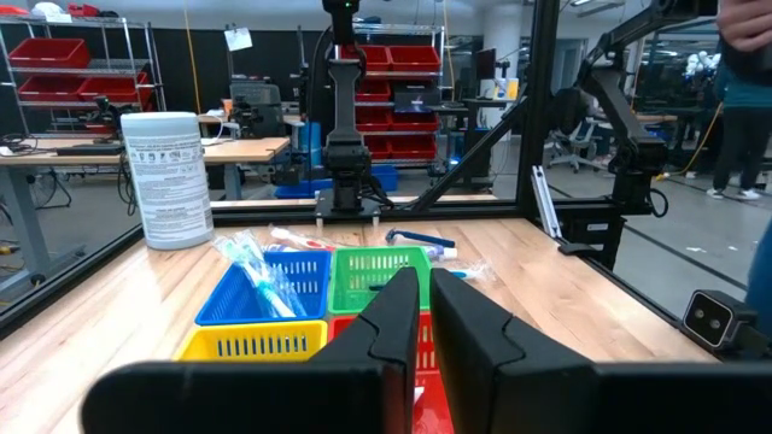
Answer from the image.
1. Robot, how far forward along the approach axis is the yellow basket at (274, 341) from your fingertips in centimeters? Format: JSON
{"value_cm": 18.1}
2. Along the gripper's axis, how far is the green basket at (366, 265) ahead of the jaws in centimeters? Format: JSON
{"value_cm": 35.0}
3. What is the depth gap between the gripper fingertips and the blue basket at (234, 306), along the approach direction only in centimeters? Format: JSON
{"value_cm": 24.9}
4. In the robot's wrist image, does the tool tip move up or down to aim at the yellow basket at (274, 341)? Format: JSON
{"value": "down"}
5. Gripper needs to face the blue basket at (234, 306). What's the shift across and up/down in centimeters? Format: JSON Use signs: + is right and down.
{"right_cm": -17.0, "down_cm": 16.3}
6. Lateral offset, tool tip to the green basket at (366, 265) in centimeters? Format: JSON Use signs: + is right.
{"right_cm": -4.1}
